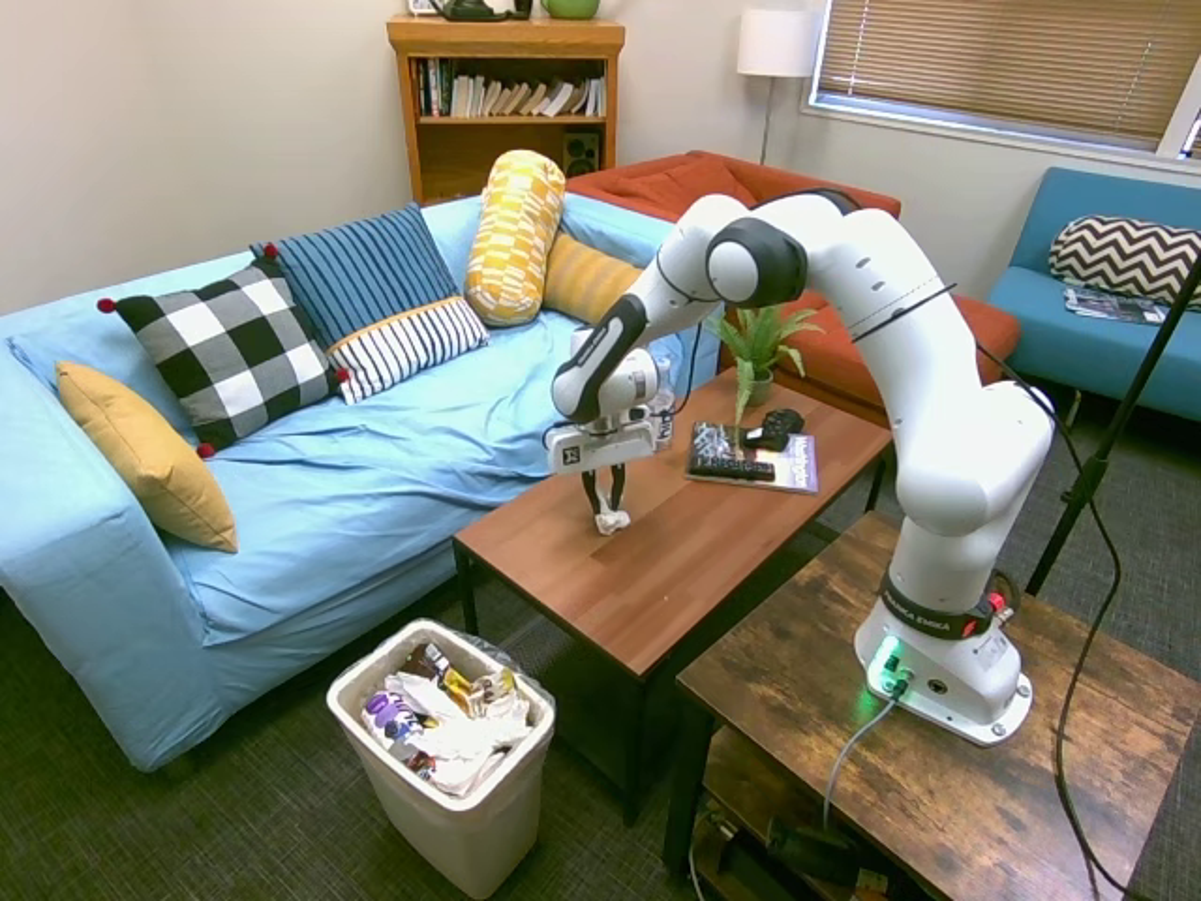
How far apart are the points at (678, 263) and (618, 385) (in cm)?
24.3
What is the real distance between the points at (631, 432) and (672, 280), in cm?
39.9
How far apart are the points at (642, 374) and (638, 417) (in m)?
0.145
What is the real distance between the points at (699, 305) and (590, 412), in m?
0.240
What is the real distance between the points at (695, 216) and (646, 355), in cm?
29.8
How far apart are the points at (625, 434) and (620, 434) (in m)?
0.011
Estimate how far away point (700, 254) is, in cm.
94.5
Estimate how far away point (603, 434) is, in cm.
130.1
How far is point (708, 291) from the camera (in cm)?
98.1
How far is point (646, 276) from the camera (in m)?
1.025
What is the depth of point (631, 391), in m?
1.172
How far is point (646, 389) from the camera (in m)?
1.191
